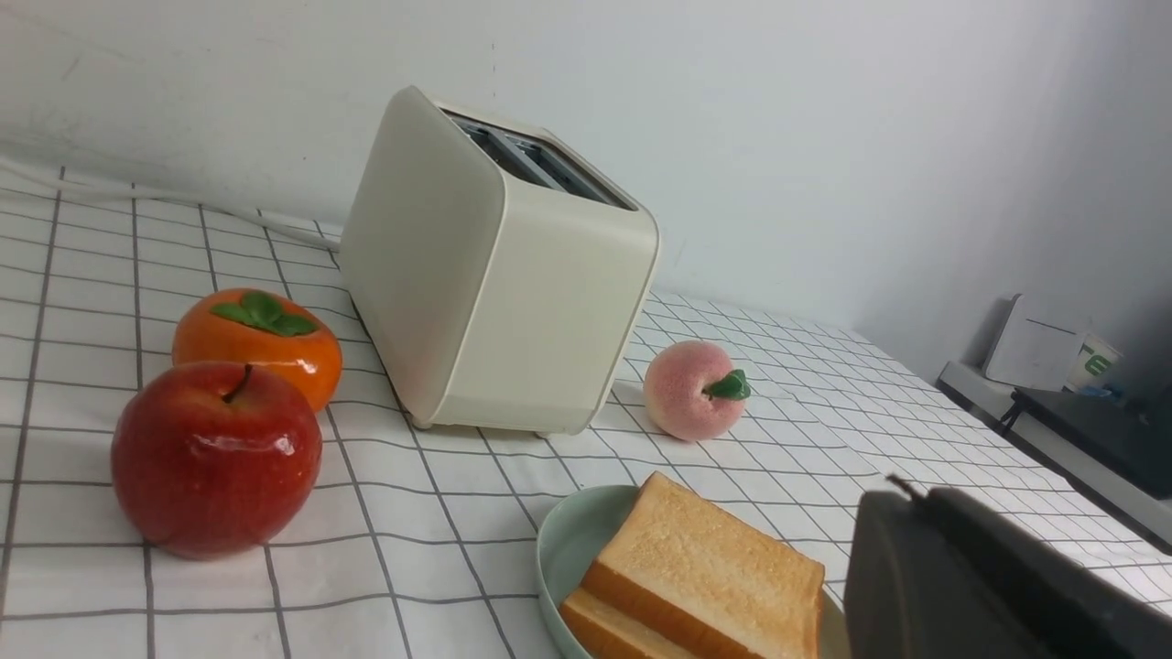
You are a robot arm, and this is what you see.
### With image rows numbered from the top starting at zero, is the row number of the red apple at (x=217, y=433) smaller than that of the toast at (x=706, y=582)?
Yes

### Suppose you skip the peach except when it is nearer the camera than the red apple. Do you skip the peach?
Yes

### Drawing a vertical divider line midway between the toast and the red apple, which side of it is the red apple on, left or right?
Left

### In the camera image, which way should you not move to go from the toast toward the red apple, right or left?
Right

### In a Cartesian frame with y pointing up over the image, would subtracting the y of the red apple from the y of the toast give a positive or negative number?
Negative

